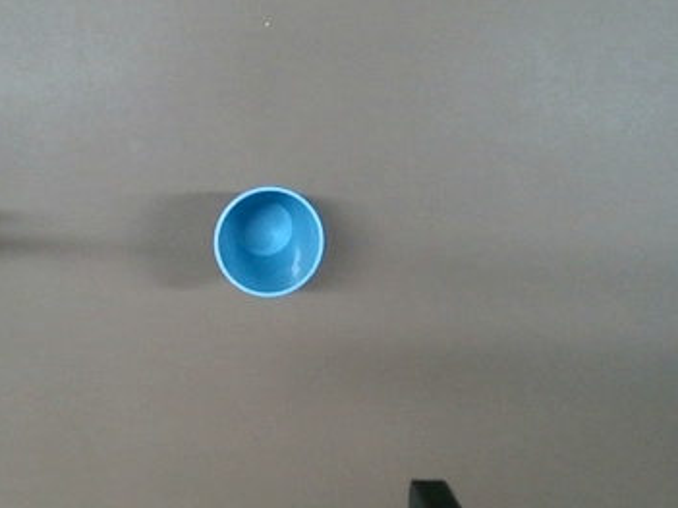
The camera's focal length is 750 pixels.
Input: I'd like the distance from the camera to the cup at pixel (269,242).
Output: Close to 633 millimeters.
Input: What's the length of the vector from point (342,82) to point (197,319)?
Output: ~236 millimeters
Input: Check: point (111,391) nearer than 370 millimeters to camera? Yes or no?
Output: no
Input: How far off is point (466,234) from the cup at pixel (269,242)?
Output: They're about 170 millimeters apart.
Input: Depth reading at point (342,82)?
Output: The camera is 629 millimeters from point (342,82).
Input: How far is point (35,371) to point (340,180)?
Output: ~311 millimeters
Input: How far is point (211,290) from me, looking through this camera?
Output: 637 millimeters from the camera.
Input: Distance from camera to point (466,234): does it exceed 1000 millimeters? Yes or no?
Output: no
